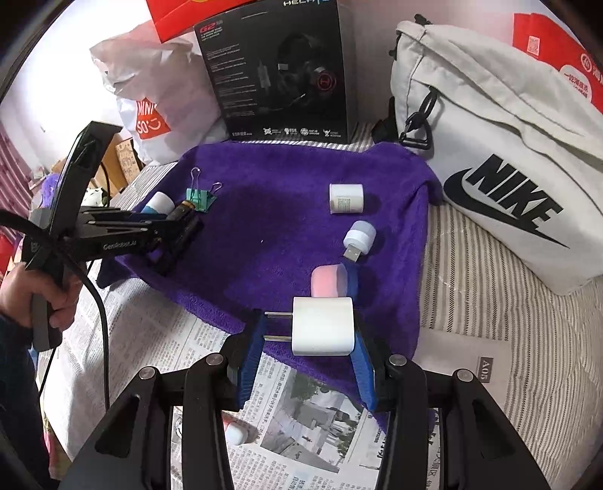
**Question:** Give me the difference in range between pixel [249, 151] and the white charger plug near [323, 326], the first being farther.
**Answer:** Close to 17.8cm.

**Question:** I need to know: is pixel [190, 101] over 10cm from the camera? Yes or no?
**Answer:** Yes.

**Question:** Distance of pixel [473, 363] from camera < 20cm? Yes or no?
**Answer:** Yes.

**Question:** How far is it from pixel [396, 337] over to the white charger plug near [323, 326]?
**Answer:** Just about 5.8cm.

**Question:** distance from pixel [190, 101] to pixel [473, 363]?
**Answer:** The distance is about 47.3cm.

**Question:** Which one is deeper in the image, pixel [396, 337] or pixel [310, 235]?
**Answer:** Looks like pixel [310, 235].

